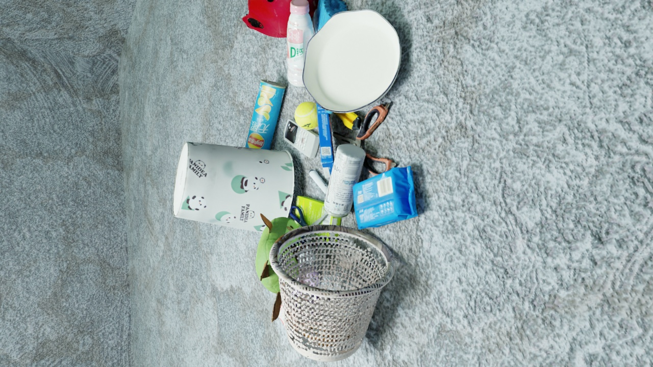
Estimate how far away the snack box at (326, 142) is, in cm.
100.1
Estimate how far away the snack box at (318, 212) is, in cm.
107.2
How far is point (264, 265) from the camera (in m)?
0.95
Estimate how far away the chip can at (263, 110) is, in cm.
127.1
